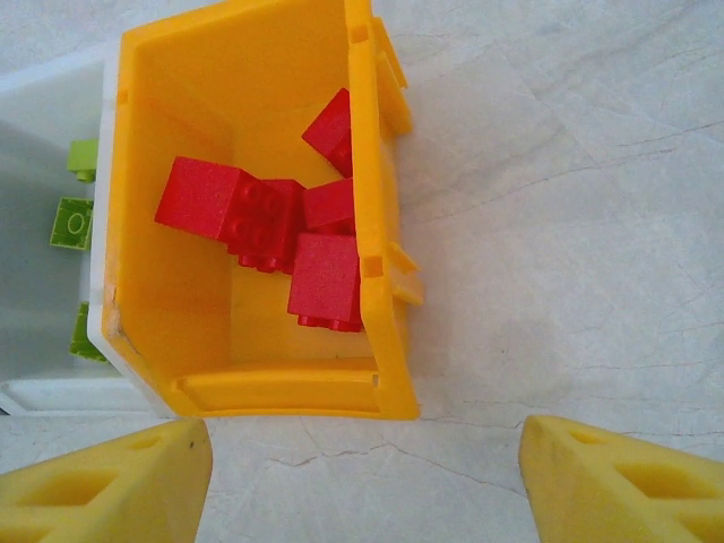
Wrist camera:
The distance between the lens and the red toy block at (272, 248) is 8.2 in.
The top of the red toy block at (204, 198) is 2.7 in above the table.
